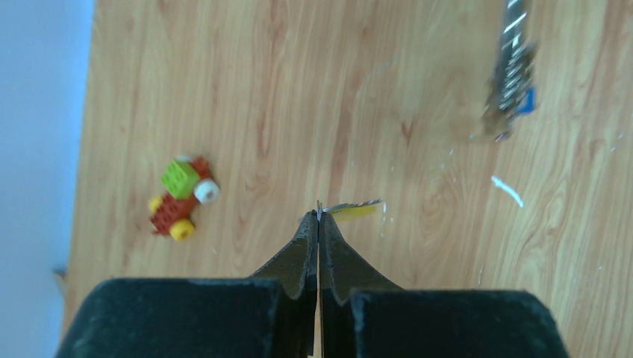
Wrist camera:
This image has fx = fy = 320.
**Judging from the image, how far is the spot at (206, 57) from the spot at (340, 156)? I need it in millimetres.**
Approx. 221 mm

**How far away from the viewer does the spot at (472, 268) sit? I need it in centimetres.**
Approx. 28.2 cm

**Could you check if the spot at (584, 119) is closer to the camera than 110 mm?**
No

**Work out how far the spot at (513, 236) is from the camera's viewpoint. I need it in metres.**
Approx. 0.269 m

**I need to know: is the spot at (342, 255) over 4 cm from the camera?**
Yes

